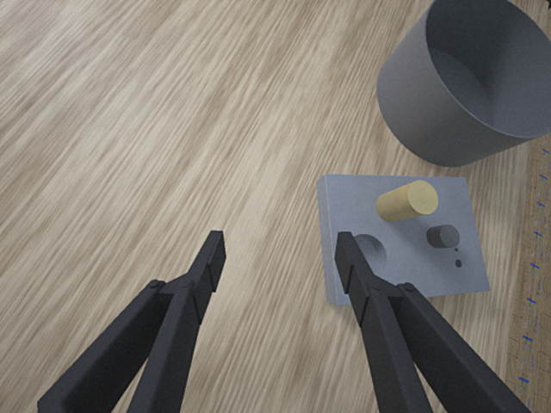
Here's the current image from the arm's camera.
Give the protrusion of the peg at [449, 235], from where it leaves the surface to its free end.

~0.7 inches.

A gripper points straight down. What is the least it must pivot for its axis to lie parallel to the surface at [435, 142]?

~0°.

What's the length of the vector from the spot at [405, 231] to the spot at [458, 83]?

~10.6 inches.

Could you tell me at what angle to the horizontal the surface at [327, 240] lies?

~89°.

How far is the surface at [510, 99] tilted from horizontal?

~90°.

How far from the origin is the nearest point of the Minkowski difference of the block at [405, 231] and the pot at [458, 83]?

~1.0 inches.

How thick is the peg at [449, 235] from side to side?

~0.9 inches.

